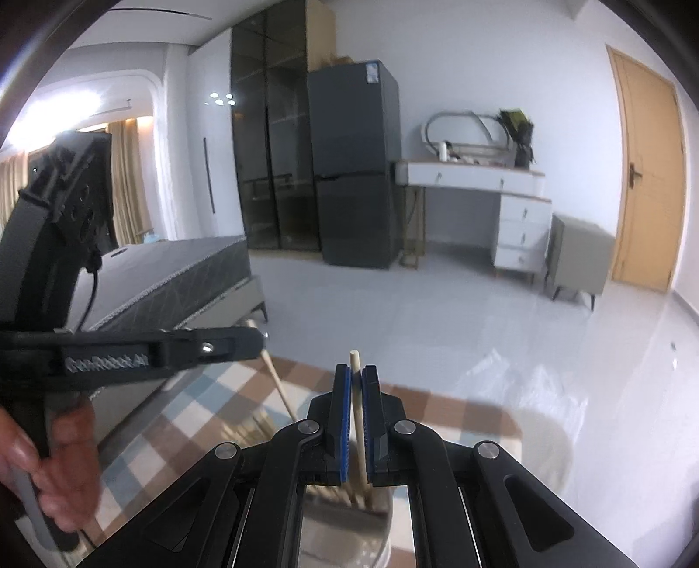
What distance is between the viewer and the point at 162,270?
833 mm

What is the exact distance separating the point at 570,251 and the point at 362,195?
4.186 ft

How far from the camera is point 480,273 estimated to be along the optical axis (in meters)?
1.67

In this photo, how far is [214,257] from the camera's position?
0.94 m

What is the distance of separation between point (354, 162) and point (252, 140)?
3.107ft

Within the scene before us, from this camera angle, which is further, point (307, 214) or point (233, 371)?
point (307, 214)

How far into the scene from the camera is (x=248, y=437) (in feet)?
1.10

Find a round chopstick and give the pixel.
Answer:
[356,393]

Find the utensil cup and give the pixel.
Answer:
[345,533]

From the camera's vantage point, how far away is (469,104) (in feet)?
4.62

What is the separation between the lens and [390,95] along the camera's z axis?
1365mm

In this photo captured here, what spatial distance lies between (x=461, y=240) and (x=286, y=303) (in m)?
1.42

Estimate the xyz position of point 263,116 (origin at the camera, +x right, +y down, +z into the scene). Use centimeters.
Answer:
(-70.5, -141.6, 159.0)

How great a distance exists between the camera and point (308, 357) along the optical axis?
1.04 m

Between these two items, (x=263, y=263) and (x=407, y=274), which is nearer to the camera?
(x=407, y=274)

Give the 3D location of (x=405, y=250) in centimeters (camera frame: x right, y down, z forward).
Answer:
(37.2, -40.6, 201.4)

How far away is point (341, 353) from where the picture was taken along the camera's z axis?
1065mm

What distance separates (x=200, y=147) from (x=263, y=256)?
1.30 meters
